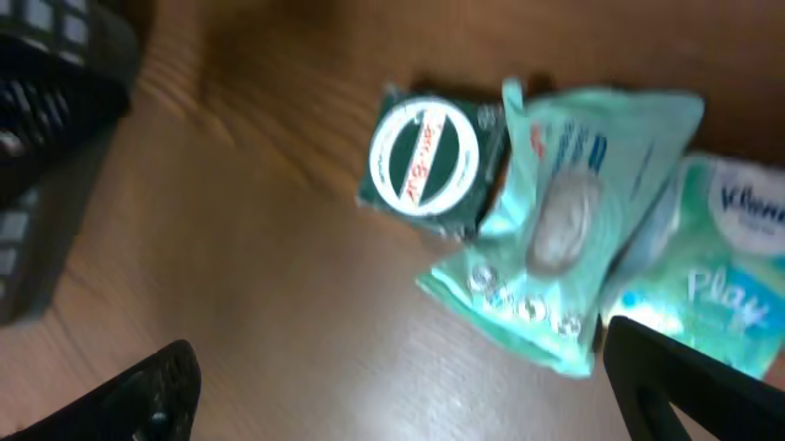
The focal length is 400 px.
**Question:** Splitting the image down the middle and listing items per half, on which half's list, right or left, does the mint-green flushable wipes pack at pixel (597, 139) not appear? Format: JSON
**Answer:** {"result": "left"}

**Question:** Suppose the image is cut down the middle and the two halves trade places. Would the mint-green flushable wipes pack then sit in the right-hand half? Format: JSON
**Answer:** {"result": "no"}

